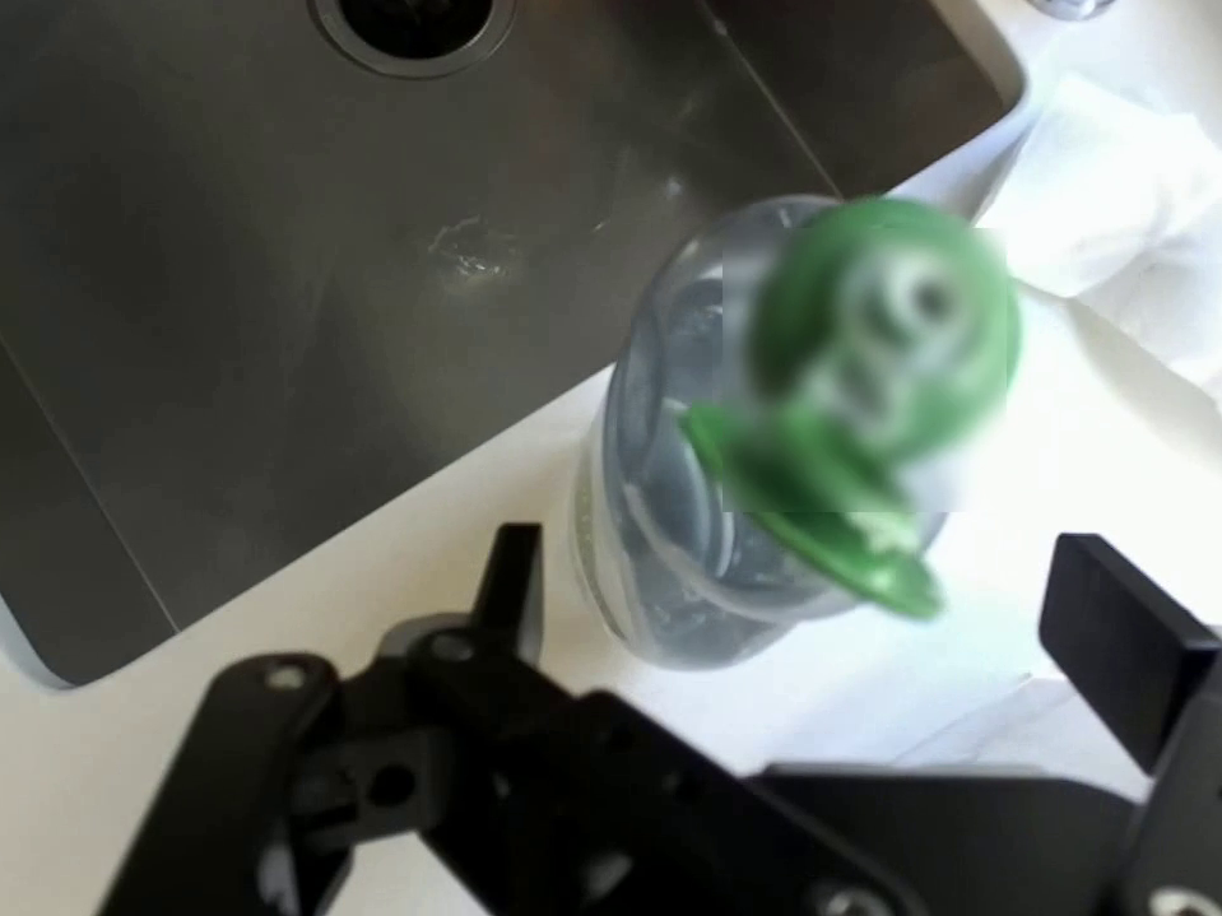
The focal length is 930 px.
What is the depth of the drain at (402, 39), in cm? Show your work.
Real size ≈ 9.7 cm
Endpoints: (329, 39), (502, 39)
Size in the image = 502 - 329 = 173 px
Distance = focal length * real size / size in the image = 930 * 9.7 / 173 = 52.1 cm
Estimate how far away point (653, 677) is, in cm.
31.0
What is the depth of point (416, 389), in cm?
49.3
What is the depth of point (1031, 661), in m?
0.327
